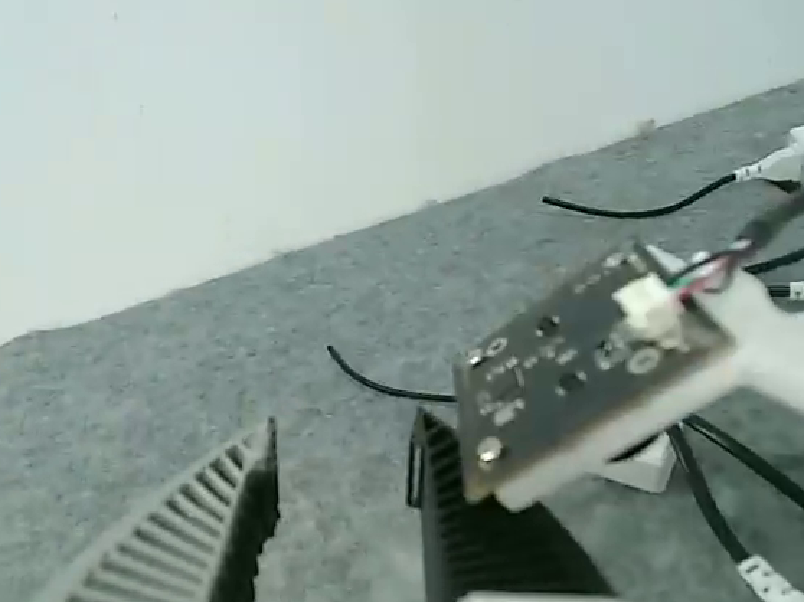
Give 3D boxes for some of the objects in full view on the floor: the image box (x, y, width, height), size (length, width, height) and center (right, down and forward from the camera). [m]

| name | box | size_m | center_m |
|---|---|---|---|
| black cable | [667, 425, 84, 140] | [0.046, 0.007, 0.024] | [0.111, 0.073, 0.250] |

